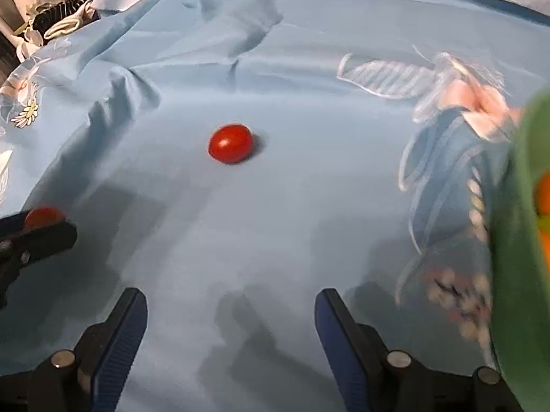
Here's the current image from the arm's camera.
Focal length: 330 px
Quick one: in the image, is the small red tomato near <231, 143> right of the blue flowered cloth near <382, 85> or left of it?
Left.
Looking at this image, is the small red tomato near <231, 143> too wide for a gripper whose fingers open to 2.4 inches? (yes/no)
No.
